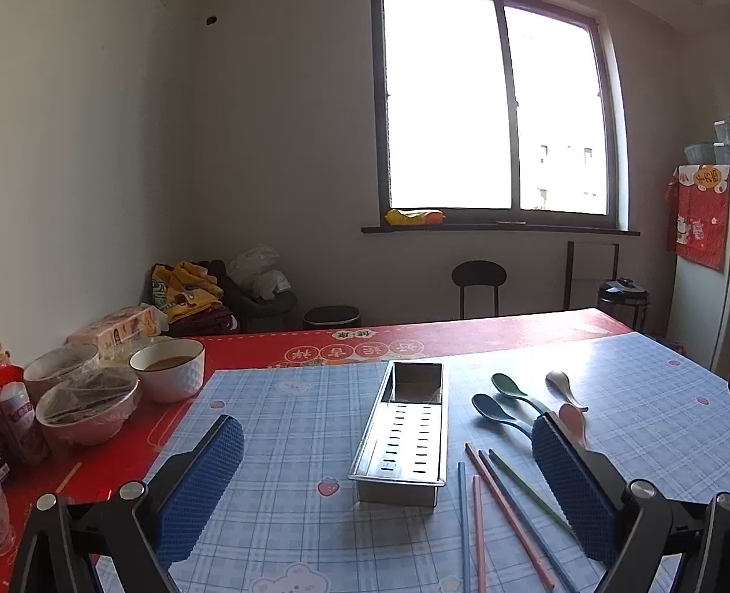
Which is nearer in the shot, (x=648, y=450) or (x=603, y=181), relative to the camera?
(x=648, y=450)

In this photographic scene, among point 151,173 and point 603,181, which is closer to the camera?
point 151,173

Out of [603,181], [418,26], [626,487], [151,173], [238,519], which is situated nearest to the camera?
[626,487]

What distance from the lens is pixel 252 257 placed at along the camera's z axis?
4.328 ft

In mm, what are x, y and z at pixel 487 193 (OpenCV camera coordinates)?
(610, -523, 1666)

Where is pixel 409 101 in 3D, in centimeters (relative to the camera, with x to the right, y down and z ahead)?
(20.2, -95.3, 153.9)

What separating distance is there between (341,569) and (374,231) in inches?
54.24

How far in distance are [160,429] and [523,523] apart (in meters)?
0.51

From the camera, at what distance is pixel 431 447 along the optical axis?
1.349 ft

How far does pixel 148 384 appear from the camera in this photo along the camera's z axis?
505 millimetres

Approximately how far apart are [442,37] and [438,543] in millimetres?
2002

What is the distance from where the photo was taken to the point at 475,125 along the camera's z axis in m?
1.58

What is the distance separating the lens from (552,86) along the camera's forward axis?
5.076 feet

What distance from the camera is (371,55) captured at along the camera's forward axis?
1376 millimetres

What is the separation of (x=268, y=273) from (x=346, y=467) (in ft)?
3.43

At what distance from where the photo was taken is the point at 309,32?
4.332 feet

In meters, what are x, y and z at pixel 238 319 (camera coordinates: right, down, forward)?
(-0.453, 0.077, 1.213)

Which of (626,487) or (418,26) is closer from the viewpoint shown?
(626,487)

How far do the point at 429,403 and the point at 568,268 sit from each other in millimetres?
1487

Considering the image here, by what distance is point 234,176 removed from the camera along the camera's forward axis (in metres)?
1.45

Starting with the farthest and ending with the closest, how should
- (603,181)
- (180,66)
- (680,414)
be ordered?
1. (603,181)
2. (180,66)
3. (680,414)

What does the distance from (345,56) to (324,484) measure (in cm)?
166.0

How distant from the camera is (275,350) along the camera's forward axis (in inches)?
30.08
